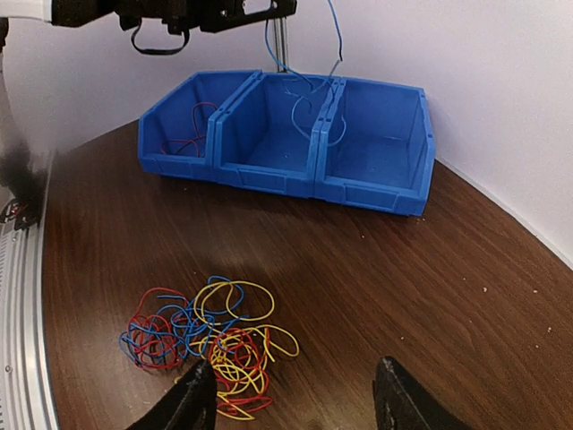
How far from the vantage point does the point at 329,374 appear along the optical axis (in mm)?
278

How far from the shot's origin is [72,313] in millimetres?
326

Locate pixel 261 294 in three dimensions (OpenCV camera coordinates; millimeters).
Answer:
(-34, 96, 349)

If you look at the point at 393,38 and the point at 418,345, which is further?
the point at 393,38

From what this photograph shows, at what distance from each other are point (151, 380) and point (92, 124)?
0.701 metres

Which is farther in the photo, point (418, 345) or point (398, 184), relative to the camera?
point (398, 184)

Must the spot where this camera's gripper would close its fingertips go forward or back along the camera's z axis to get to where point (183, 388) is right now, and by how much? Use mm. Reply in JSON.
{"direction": "back", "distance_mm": 22}

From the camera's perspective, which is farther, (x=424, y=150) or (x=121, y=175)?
(x=121, y=175)

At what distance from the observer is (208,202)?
46.3 centimetres

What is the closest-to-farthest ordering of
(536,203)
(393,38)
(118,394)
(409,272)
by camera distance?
(118,394) < (409,272) < (536,203) < (393,38)

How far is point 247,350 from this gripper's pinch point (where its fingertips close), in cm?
23.1

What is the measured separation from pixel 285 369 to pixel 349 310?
0.099m

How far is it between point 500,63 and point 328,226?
37.1 centimetres

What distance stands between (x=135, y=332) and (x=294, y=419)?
0.208m

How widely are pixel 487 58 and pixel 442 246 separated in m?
0.305

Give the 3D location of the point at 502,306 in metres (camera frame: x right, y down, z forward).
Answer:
(0.268, 0.118, 0.307)

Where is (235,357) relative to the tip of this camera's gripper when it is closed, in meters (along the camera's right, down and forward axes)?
(-0.060, 0.096, 0.196)

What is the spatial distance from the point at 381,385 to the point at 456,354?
265 mm

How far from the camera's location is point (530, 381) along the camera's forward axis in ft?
0.771

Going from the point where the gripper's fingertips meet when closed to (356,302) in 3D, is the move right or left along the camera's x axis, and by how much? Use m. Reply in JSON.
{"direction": "right", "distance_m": 0.074}

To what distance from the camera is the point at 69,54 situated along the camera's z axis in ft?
1.756

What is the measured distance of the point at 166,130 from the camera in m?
0.511

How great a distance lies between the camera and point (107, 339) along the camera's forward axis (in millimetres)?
305

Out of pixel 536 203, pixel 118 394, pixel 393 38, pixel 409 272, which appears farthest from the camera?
pixel 393 38

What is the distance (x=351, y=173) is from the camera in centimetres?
49.0

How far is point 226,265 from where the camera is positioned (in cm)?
38.0

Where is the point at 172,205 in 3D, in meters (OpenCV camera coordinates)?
(-0.190, -0.012, 0.463)
